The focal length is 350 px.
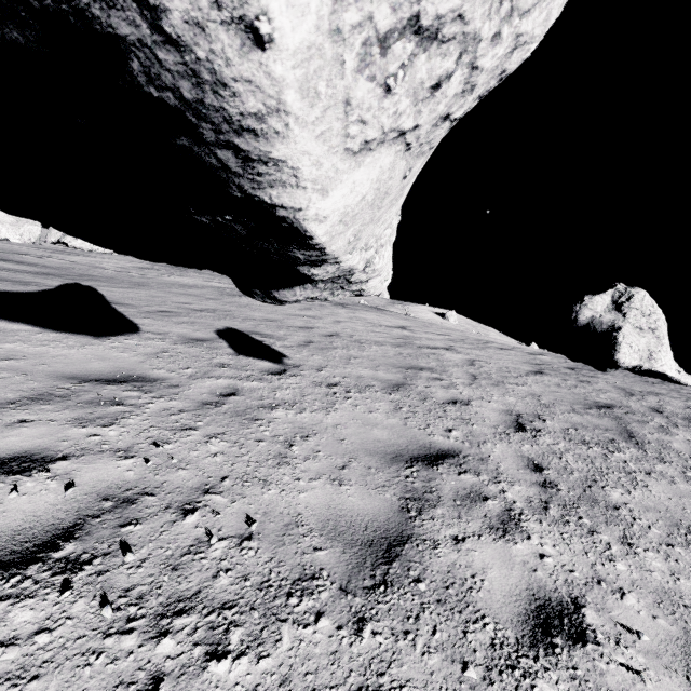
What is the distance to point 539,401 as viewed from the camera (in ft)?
23.9

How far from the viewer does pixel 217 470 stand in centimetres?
314

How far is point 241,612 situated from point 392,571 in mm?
1022

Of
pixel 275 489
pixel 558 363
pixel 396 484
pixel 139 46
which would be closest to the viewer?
pixel 139 46

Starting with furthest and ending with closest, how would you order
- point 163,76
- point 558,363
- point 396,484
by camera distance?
1. point 558,363
2. point 396,484
3. point 163,76

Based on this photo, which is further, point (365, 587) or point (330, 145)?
point (365, 587)

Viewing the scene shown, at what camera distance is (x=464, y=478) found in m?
3.76

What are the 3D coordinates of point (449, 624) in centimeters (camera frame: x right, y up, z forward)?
(63, -170, 210)

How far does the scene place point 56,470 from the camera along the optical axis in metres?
2.77

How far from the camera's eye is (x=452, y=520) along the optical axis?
9.96 feet

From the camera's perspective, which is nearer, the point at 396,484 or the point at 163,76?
the point at 163,76

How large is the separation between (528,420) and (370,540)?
4487 millimetres

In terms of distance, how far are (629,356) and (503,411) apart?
4079mm

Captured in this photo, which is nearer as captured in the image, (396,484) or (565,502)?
(396,484)

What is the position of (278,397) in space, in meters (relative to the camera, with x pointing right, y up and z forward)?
(-0.98, -0.76, 5.00)

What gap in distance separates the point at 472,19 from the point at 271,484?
10.5ft

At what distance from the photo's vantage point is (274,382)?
18.3ft

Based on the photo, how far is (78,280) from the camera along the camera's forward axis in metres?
11.9

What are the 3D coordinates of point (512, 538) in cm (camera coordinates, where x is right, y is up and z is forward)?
(143, -165, 296)

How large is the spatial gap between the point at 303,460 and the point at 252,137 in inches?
132

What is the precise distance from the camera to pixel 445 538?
9.23 ft

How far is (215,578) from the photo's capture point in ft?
6.94

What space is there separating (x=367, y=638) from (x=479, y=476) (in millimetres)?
2375
